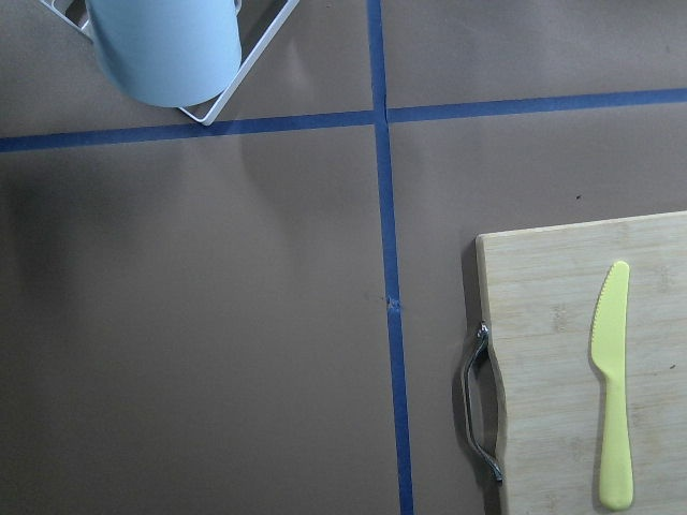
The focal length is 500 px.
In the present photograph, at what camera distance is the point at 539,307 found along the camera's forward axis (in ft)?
1.132

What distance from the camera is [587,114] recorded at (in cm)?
35.3

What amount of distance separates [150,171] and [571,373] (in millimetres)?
328

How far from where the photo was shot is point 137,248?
0.357m

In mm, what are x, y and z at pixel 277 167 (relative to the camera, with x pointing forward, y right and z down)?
(355, -47, -66)

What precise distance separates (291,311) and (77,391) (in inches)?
6.49

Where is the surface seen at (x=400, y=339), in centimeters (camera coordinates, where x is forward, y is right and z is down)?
(36.1, 4.1, 5.7)

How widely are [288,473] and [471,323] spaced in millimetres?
173

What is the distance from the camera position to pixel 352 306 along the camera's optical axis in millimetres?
359

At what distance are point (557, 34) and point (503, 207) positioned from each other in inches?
4.99

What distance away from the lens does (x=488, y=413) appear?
0.363 metres

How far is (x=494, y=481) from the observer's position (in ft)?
1.195

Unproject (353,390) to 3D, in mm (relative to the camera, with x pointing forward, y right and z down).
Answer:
(362, 7, 94)

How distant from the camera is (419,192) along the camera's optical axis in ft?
1.167

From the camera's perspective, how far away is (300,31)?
35.1cm

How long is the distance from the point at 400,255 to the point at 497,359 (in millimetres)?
99

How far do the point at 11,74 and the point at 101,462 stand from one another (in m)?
0.287

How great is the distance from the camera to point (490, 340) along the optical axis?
349 mm
